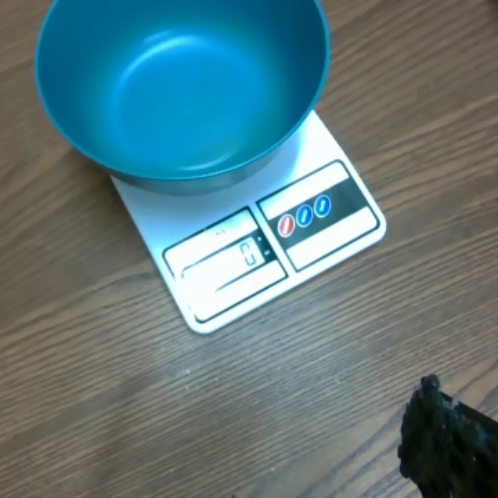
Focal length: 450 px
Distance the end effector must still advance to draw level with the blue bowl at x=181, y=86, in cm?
26.4 cm

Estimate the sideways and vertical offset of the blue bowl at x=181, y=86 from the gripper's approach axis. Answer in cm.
1.1 cm left, 3.6 cm up

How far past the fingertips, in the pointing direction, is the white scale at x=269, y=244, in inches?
8.0 in

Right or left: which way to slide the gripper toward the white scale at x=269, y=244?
right

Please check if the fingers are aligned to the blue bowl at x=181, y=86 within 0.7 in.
no

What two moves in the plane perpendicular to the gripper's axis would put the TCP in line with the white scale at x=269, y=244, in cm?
4.8 cm right, 5.8 cm down

